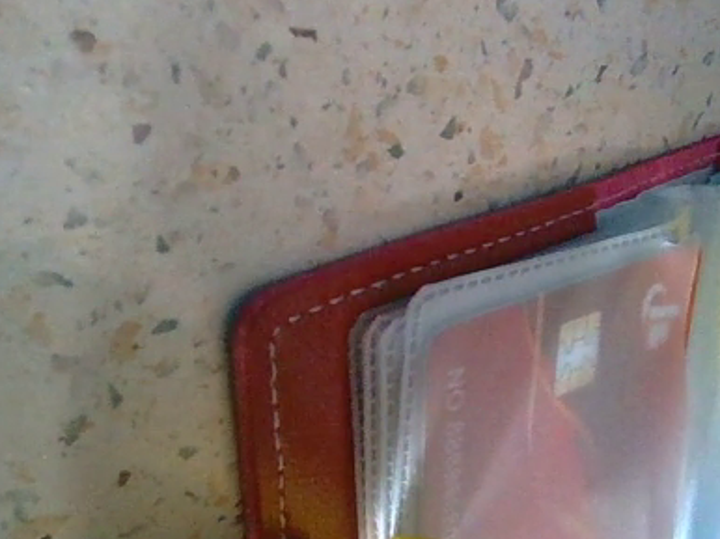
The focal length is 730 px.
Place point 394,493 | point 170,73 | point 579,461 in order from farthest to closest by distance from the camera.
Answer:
point 579,461, point 394,493, point 170,73

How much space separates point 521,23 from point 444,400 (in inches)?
1.82

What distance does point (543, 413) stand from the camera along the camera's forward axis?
0.10 meters

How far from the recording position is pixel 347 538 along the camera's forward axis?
89mm

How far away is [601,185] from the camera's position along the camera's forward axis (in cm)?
10.9

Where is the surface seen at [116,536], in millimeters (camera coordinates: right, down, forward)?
(-25, 27, 71)

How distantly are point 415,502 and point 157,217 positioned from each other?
1.86 inches

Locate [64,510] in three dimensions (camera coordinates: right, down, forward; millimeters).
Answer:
(-28, 23, 66)

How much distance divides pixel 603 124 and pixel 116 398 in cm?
7.8

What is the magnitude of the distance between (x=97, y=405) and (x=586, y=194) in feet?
0.24

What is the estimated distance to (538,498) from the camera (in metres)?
0.10

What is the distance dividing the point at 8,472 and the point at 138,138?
3.1cm

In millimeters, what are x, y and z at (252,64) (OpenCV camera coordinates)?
(-10, -19, 67)

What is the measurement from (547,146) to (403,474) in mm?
48

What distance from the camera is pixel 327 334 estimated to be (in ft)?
0.26

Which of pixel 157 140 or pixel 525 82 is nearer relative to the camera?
pixel 157 140

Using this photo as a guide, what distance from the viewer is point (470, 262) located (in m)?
0.09

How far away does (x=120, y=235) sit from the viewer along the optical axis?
6.3cm

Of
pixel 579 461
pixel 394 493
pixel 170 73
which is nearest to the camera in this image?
pixel 170 73

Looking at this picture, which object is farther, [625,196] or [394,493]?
[625,196]

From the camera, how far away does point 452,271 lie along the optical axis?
90 mm

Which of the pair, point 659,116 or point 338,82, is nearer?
point 338,82

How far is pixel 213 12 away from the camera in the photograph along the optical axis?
63 mm
